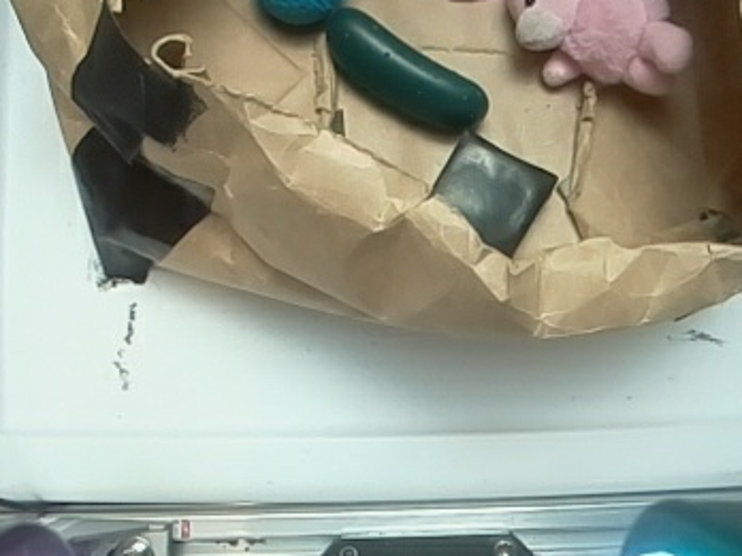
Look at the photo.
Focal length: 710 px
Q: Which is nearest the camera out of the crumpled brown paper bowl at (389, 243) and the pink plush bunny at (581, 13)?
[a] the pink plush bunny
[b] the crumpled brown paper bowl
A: b
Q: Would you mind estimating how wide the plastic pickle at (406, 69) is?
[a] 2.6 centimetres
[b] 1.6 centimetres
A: a
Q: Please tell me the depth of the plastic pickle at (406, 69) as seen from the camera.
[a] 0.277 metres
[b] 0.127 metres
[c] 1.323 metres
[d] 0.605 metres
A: a
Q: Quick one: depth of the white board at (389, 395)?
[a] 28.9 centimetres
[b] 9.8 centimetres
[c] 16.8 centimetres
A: a
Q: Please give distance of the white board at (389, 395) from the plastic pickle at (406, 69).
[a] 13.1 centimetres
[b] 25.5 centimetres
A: a
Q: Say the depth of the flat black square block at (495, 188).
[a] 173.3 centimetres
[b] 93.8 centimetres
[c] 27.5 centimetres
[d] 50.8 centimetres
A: c
